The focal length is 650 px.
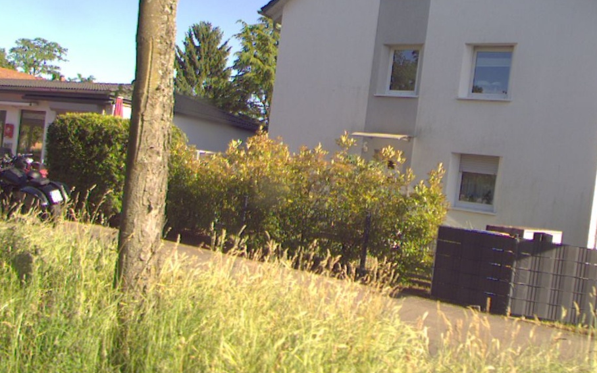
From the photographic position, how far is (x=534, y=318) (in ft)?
28.8

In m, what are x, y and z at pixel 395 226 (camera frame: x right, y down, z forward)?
(1.56, 0.62, 10.25)

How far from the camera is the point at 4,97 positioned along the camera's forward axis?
25.4 m

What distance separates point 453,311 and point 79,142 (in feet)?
28.8

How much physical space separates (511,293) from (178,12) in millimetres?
6023

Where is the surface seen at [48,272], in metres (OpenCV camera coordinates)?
(-1.98, 0.66, 5.33)

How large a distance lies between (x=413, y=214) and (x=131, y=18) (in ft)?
20.5

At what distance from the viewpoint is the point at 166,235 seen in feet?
15.1

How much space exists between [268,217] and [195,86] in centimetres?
6196

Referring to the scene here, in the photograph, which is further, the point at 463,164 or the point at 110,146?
the point at 463,164

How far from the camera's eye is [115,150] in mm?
13249

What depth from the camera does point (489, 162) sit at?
16476 mm

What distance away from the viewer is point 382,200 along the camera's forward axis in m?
10.6

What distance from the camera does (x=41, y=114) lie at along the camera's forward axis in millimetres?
24250

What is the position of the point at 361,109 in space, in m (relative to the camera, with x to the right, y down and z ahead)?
(1.81, -2.12, 18.54)

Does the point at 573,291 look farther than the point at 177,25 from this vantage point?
Yes

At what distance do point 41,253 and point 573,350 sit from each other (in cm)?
555

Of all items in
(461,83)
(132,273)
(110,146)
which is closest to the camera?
(132,273)

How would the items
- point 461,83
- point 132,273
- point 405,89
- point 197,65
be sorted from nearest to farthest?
1. point 132,273
2. point 461,83
3. point 405,89
4. point 197,65

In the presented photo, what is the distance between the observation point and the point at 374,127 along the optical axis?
59.8 feet

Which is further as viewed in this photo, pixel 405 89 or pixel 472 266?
pixel 405 89

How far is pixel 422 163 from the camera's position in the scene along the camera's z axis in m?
17.3

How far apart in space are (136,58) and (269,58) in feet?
171
